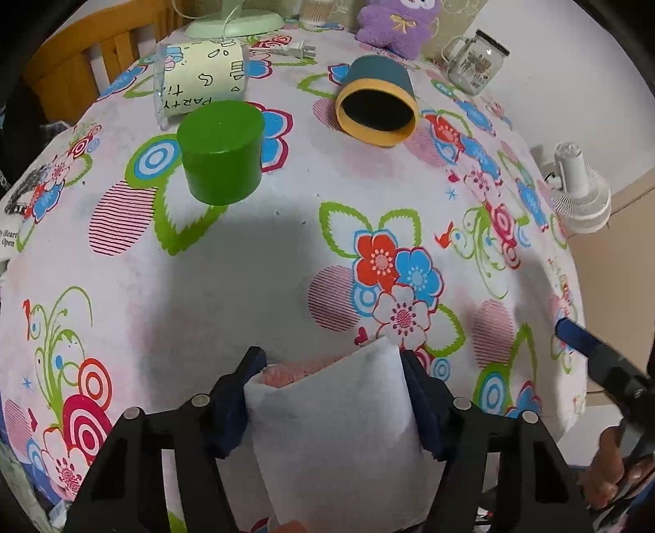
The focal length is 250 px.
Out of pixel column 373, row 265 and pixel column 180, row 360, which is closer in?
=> pixel column 180, row 360
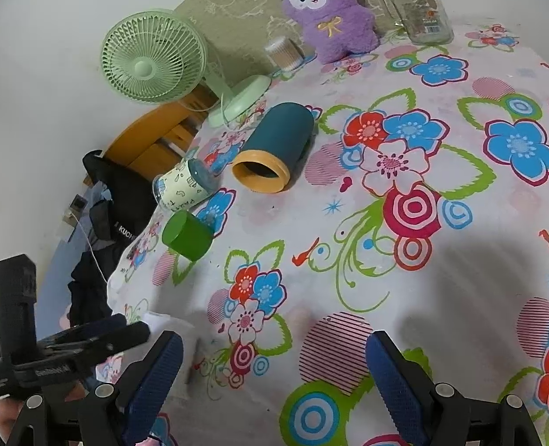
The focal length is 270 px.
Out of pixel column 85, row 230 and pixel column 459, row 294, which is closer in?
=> pixel column 459, row 294
